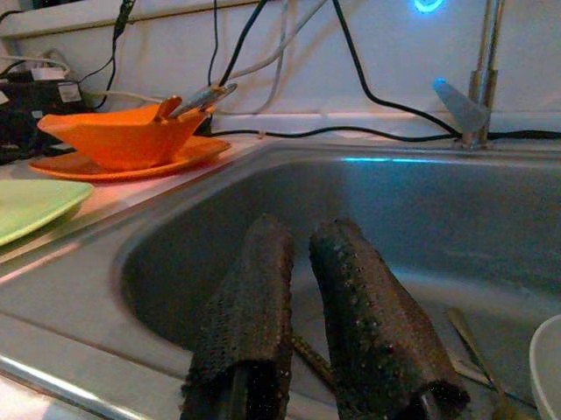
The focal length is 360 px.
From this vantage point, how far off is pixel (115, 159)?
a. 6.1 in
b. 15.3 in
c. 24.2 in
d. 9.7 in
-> b.
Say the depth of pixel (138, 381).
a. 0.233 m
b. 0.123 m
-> b.
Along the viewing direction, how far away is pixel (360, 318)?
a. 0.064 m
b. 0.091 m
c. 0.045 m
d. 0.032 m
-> a.
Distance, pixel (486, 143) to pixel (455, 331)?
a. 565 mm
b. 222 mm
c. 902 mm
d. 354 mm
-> b.
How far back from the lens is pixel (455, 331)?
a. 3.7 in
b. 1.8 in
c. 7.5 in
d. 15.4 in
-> d.
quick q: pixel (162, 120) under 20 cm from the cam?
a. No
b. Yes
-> a.
